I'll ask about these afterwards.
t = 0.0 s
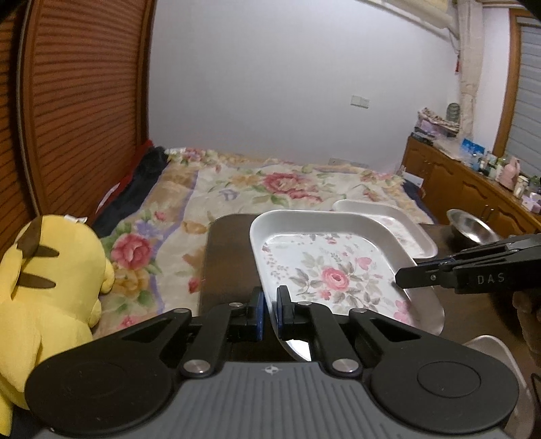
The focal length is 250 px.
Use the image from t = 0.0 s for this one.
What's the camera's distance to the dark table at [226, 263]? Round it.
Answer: 28 centimeters.
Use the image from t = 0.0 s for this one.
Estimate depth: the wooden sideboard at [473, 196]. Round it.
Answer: 130 centimeters.
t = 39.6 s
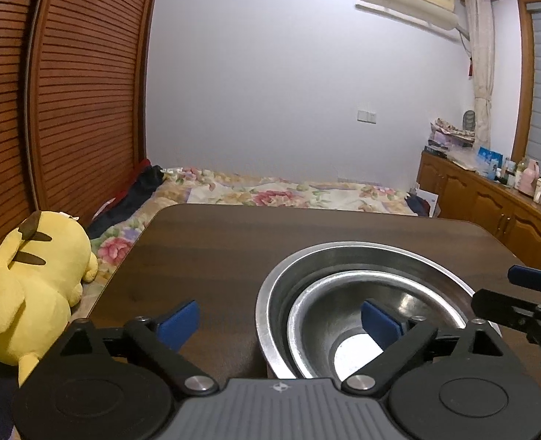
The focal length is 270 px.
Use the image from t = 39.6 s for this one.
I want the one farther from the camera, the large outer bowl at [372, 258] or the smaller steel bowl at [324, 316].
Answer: The large outer bowl.
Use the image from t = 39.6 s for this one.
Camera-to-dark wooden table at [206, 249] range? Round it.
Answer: 35 centimeters.
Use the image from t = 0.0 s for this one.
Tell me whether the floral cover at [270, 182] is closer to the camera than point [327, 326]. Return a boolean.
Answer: False
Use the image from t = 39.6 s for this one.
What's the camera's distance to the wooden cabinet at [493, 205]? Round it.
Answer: 126 centimeters.
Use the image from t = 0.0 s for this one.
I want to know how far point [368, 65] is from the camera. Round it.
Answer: 168 centimeters.
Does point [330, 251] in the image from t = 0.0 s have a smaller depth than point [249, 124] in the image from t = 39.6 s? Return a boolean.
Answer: True
